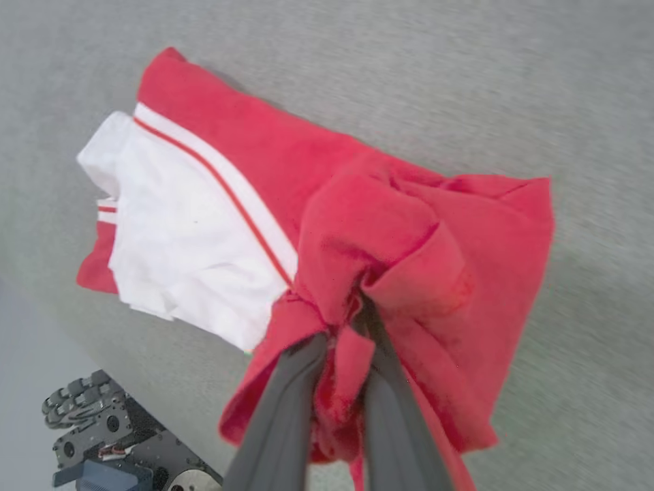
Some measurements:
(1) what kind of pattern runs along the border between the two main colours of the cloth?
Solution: there's a white stripe and a thin red stripe running along the border.
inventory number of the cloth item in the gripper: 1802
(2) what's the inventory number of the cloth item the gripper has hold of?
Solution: the cloth item's inventory number is 1802.
(3) I need to know: is the spot at pixel (x=37, y=69) over 500 mm from the camera?
Solution: no
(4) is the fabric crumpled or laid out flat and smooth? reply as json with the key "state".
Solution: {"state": "crumpled"}
(5) nearer the camera? the spot at pixel (x=513, y=397) or the garment at pixel (x=223, y=157)
Solution: the spot at pixel (x=513, y=397)
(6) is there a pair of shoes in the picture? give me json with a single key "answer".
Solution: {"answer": "no"}
(7) Please tell me the depth of the spot at pixel (x=270, y=192) as seen from the camera. In mm, please.
Solution: 194 mm
